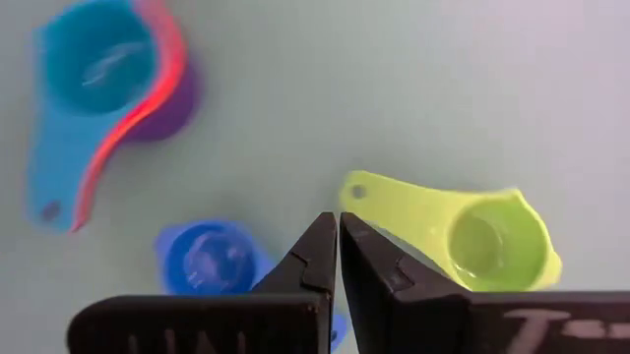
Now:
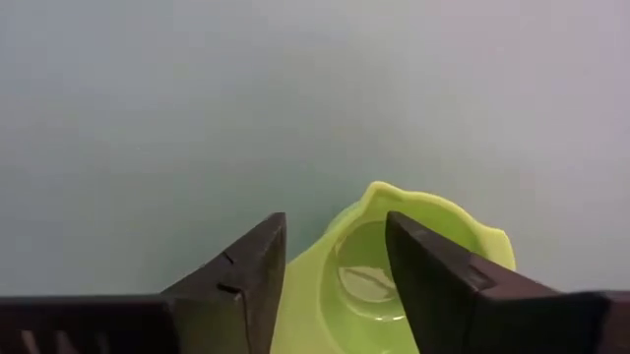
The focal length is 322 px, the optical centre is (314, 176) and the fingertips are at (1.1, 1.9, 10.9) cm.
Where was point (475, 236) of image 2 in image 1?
[543, 258]
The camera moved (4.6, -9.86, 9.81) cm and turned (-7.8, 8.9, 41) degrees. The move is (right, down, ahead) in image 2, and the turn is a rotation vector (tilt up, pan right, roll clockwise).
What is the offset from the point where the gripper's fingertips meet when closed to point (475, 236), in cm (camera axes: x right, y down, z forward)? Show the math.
In image 1: (543, 258)
Lens distortion: small
With the camera's turn undone = (543, 258) rotated by (7.8, -8.9, -41) degrees = (463, 73)
Parallax in y = 73 - 236 = -163 px
Pixels from centre = 73 - 176 = -103 px
Depth = (focal length * move down - pixels from centre * move ahead) / parallax = (322 * (-9.86) - (-103) * 9.81) / (-163) = (-3174.92 - (-1010.43)) / (-163) = -2164.49 / (-163) = 13.3 cm
Right of the camera = (x - centre x) * depth / focal length = (475 - 314) * 13.3 / 322 = 6.7 cm
Down from the camera = (y - centre y) * depth / focal length = (236 - 176) * 13.3 / 322 = 2.5 cm
Offset = (right, down, depth) - fingertips = (6.7, 2.5, 13.3) - (1.1, 1.9, 10.9) = (5.6, 0.6, 2.4) cm
Would closing now pinch that exact spot? no
